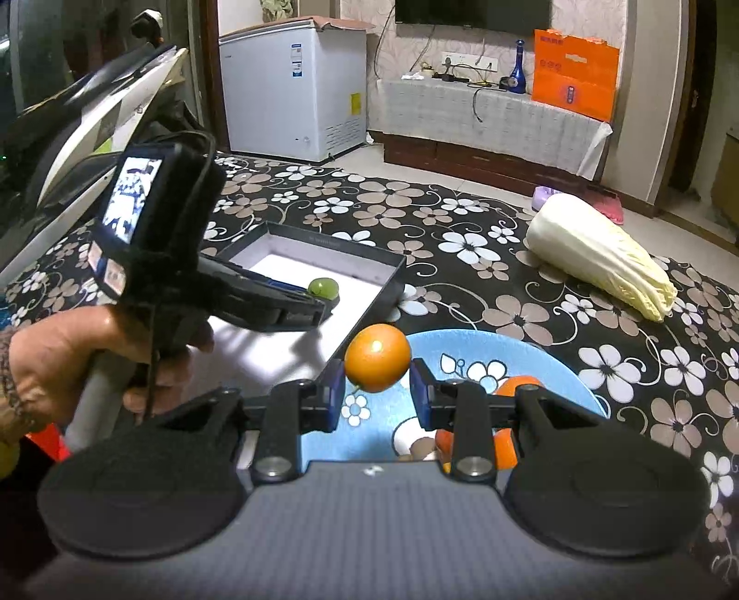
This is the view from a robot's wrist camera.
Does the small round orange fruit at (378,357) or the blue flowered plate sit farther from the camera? blue flowered plate
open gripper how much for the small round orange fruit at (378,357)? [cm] 2.6
